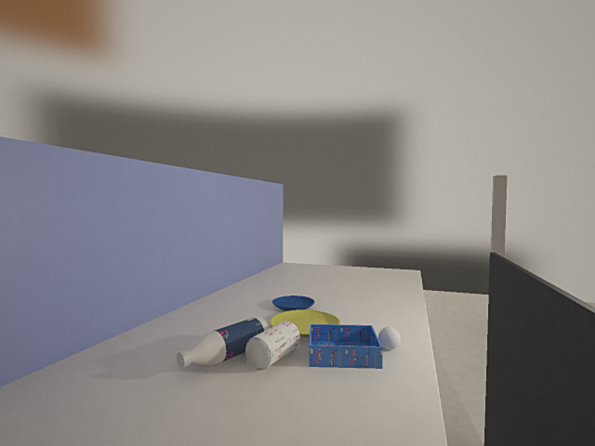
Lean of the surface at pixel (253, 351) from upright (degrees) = 0
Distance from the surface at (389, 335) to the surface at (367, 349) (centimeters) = 9.8
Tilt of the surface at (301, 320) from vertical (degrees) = 89
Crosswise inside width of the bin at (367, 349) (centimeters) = 11.9
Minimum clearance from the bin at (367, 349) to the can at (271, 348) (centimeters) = 2.1
